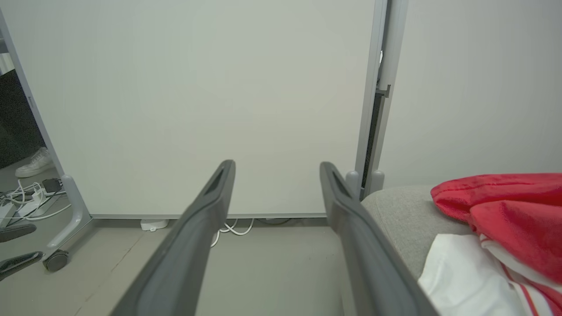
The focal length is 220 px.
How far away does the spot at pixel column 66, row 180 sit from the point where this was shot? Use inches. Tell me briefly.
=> Measured from the camera, the spot at pixel column 66, row 180 is 27.9 inches away.
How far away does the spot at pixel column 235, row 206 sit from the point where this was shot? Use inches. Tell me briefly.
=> Measured from the camera, the spot at pixel column 235, row 206 is 29.4 inches away.
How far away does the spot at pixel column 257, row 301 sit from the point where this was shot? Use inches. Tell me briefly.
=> Measured from the camera, the spot at pixel column 257, row 301 is 22.2 inches away.
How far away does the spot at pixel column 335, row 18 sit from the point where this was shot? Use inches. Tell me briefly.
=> Measured from the camera, the spot at pixel column 335, row 18 is 20.2 inches away.
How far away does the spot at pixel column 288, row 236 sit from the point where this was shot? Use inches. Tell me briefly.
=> Measured from the camera, the spot at pixel column 288, row 236 is 30.3 inches away.
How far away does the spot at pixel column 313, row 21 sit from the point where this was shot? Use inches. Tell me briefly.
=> Measured from the camera, the spot at pixel column 313, row 21 is 20.3 inches away.
